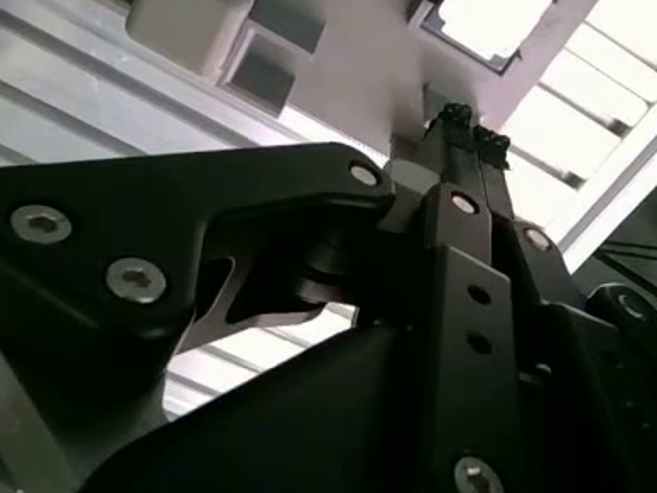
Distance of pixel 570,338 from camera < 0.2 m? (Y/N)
Y
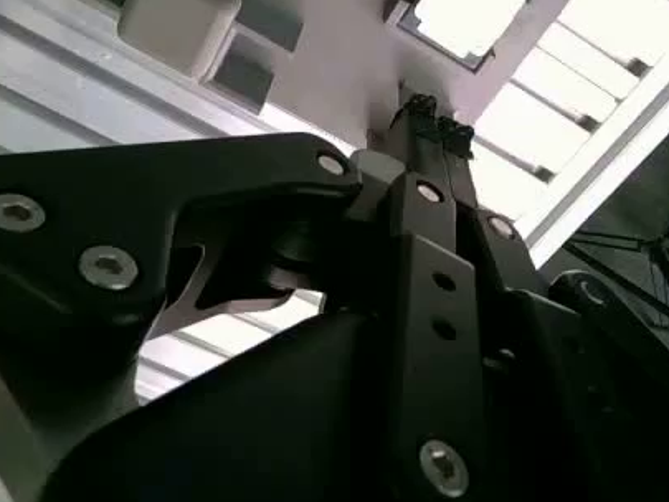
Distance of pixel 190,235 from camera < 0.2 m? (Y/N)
Y
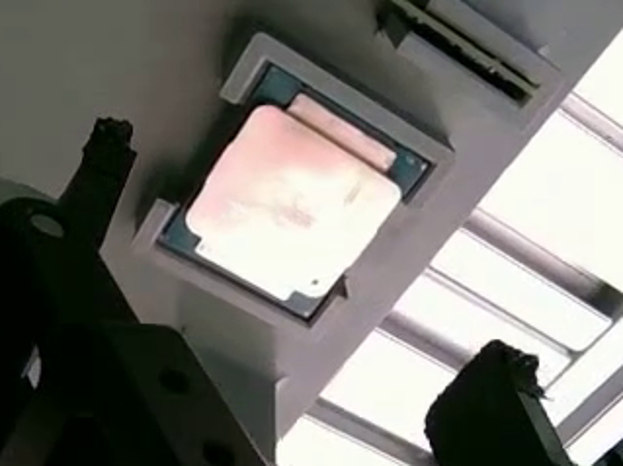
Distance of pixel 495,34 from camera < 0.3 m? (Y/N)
Y
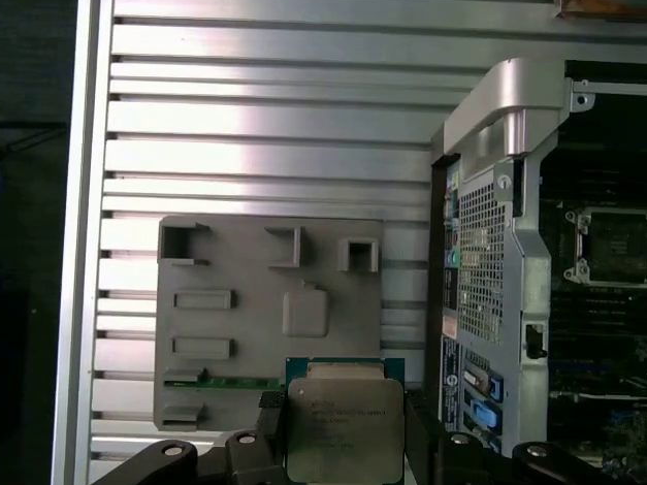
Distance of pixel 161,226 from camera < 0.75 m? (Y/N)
Y
